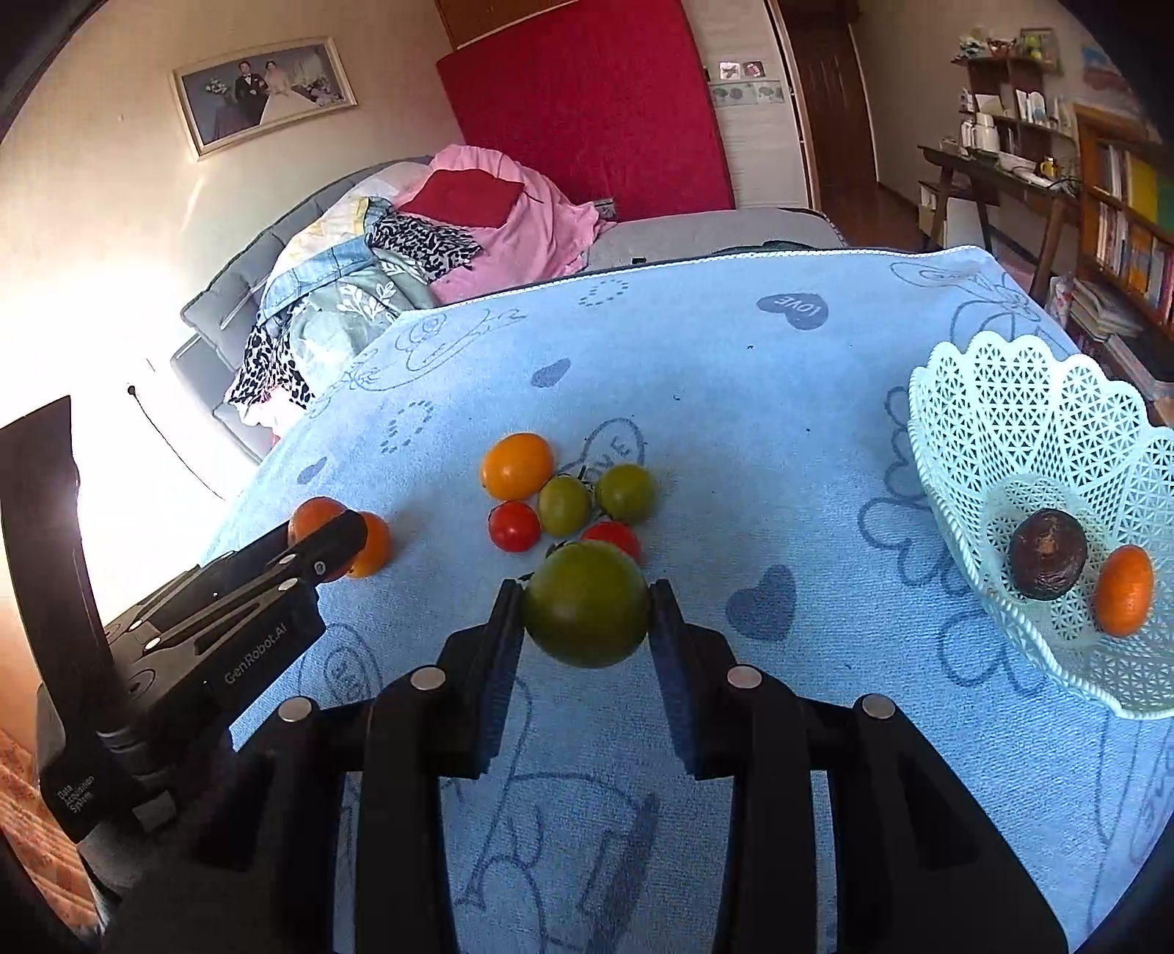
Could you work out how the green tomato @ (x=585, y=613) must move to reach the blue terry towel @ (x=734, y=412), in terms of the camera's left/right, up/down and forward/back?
0.094 metres right / 0.076 metres up / 0.159 metres forward
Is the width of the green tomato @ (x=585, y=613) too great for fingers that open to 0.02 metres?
yes
